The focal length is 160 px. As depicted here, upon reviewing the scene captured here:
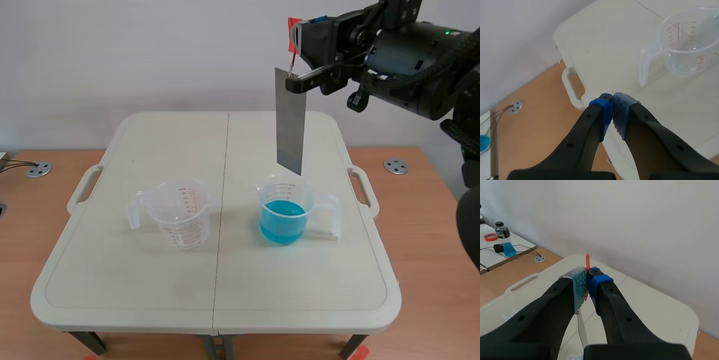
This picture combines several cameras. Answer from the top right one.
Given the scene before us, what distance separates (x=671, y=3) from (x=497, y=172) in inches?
32.84

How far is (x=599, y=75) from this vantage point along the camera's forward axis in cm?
36.6

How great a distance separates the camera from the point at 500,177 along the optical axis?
0.58 metres

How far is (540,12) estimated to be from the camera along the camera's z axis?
2.002ft

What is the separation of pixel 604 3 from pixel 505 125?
2.189ft

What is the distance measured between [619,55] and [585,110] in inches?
12.16

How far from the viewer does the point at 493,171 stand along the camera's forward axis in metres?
0.60

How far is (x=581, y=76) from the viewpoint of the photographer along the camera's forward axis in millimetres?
383

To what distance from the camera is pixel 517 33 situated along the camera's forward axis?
0.62 metres

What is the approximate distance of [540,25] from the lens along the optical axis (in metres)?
0.64

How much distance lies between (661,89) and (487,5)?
61.7 cm

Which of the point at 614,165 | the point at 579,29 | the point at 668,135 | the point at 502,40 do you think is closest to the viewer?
the point at 668,135

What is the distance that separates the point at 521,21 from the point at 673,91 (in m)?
0.61

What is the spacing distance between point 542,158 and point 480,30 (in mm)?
517

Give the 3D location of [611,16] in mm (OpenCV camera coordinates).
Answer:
(36, -218, 464)

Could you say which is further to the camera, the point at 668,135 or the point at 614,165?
the point at 614,165

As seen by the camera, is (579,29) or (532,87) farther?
(532,87)

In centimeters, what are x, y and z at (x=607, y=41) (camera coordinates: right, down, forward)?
(2.1, -13.1, 41.9)

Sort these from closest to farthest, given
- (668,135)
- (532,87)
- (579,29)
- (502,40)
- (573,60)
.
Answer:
(668,135) < (573,60) < (579,29) < (502,40) < (532,87)

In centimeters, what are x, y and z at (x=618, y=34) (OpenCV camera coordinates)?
(5.0, -14.9, 41.7)

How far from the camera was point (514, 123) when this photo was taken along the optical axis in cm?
69.2

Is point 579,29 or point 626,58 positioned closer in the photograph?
point 626,58

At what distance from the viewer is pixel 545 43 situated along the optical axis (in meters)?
0.71
